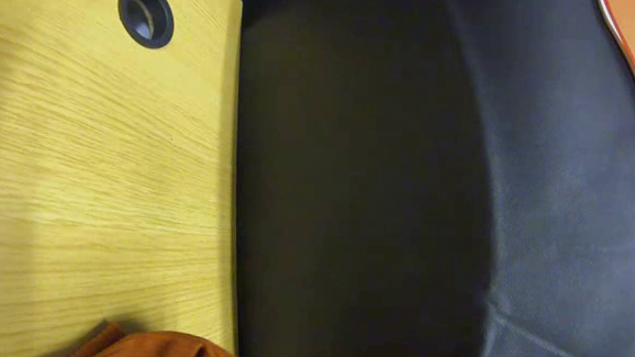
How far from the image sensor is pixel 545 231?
21.8cm

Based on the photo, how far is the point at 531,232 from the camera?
0.219 meters

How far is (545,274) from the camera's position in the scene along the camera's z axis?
0.212 m

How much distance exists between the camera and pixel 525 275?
0.214 metres

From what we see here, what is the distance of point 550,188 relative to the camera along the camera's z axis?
0.223 m

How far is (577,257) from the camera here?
0.213 m
